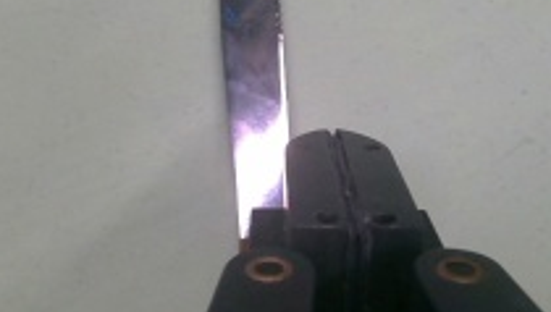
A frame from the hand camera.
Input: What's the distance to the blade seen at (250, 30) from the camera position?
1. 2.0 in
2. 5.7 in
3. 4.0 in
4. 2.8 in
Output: 2
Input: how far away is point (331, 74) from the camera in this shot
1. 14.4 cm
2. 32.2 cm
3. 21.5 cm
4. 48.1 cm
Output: 1
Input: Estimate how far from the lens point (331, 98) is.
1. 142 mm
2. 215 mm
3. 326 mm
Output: 1
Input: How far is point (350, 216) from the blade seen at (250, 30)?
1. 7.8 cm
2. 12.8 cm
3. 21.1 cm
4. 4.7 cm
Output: 1
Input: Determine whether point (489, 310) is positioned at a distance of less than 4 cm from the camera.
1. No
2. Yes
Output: 1
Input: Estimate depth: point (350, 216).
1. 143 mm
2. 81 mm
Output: 2
